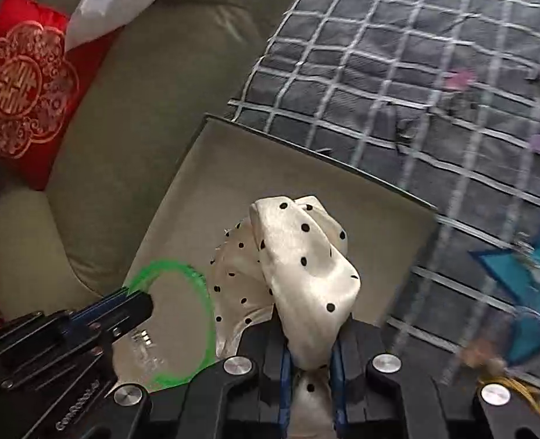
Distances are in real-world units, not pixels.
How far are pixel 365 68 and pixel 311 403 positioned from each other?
10.72 inches

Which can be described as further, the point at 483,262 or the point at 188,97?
the point at 188,97

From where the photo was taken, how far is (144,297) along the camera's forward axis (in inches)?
8.34

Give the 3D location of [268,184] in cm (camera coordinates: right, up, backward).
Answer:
(-0.1, 2.9, -29.2)

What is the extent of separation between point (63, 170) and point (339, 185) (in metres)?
0.620

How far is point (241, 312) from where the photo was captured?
0.137 meters

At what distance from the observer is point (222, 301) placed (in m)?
0.144

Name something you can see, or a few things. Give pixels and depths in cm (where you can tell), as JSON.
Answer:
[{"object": "bangle", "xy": [208, 322]}, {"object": "grey checked blanket", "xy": [433, 54], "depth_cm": 25.8}, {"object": "box", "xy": [224, 181], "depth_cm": 31.2}]

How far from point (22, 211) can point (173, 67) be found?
482 mm

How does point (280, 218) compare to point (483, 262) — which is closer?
point (280, 218)

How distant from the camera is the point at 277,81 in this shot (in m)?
0.317

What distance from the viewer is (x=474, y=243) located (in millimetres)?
217

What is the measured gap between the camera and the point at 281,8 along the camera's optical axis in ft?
1.678

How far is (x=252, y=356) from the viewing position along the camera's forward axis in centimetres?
8.7

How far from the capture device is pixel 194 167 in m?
0.316

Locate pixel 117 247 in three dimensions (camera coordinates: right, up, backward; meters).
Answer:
(-0.251, -0.047, -0.547)

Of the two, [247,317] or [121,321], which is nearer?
[247,317]

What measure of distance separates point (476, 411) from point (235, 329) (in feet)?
0.311
